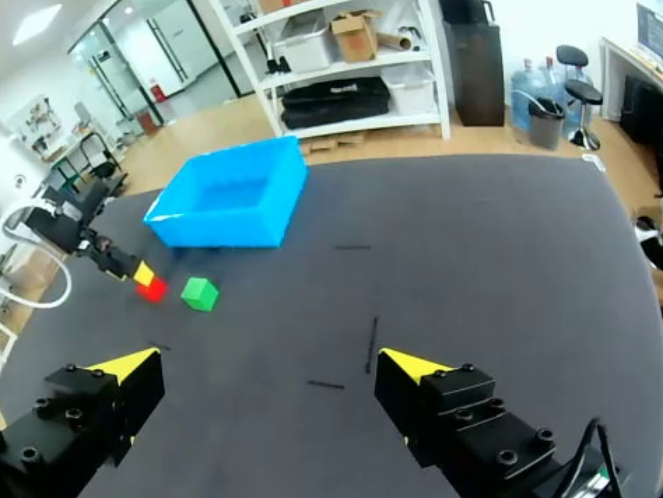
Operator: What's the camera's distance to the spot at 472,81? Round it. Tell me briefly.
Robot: Depth: 5 feet.
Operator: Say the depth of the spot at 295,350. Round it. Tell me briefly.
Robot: About 1 foot from the camera.
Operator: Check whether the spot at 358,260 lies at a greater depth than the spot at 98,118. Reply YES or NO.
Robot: NO
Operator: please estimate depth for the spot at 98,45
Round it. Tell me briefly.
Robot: Around 9 feet.
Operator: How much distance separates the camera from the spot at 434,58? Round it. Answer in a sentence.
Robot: That's 4 feet.
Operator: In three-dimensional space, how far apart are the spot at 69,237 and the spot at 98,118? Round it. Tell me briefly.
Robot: Somewhere around 16 feet.
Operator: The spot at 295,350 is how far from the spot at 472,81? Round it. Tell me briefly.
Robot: Best guess: 6 feet.
